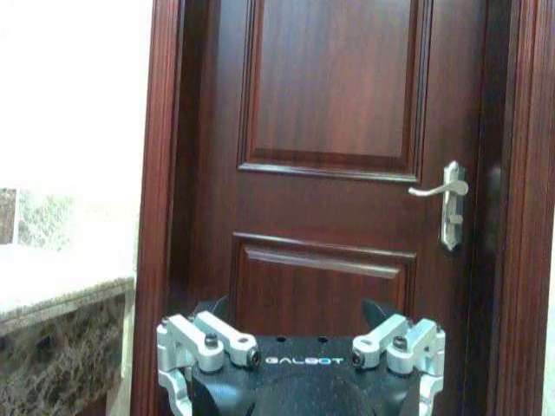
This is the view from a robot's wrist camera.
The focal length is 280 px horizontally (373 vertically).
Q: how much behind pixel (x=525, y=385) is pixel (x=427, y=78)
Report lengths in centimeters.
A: roughly 15.0 cm
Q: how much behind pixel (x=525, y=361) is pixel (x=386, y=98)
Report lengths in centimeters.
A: roughly 16.6 cm
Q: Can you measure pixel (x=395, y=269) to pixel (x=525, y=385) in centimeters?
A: roughly 26.3 cm
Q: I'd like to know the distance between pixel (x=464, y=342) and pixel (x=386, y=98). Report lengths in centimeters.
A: roughly 44.9 cm
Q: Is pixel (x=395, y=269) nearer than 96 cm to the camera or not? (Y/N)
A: Y
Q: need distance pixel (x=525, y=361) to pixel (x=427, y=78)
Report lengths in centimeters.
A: roughly 46.6 cm
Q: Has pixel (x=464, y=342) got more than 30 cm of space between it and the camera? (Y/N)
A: Y
